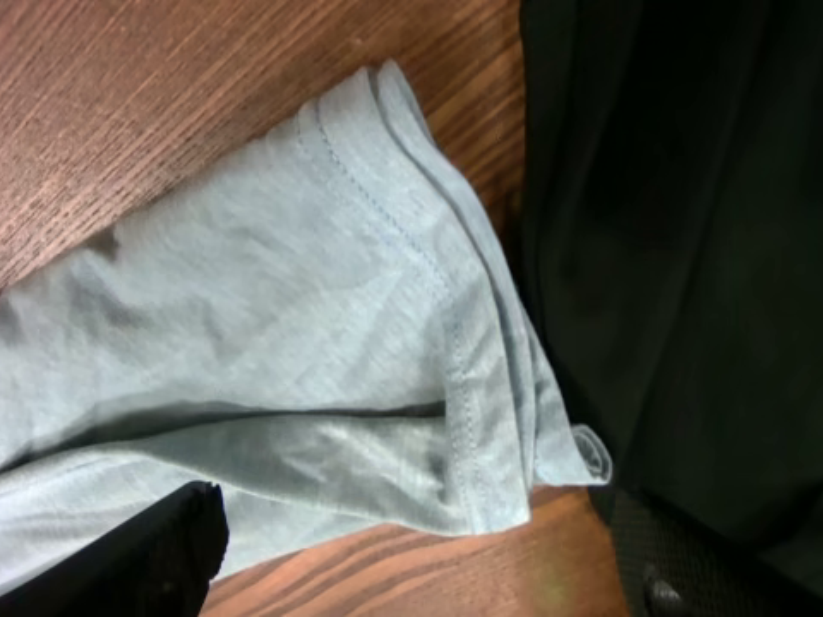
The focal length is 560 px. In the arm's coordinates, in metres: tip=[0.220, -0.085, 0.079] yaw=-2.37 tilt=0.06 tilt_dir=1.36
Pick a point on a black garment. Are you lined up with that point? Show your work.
Black garment: pixel (750, 196)
Spot straight below the gripper: (433, 302)
Gap right in the picture ≈ 0.087 m
Gap up in the picture ≈ 0.034 m
Picture right, in the arm's axes = (cos(yaw), sin(yaw)) = (cos(-2.37), sin(-2.37)) = (-0.717, -0.697)
Picture up, in the arm's axes = (-sin(yaw), cos(yaw)) = (0.697, -0.717)
Move = gap right × picture right + gap up × picture up = 0.087 × (-0.717, -0.697) + 0.034 × (0.697, -0.717) = (-0.039, -0.085) m
New position = tip + move = (0.220, -0.085) + (-0.039, -0.085) = (0.181, -0.170) m
Distance to move = √((-0.039)² + (-0.085)²) = 0.094 m
Lined up (within 0.02 m)? 0.094 ≥ 0.02, so no
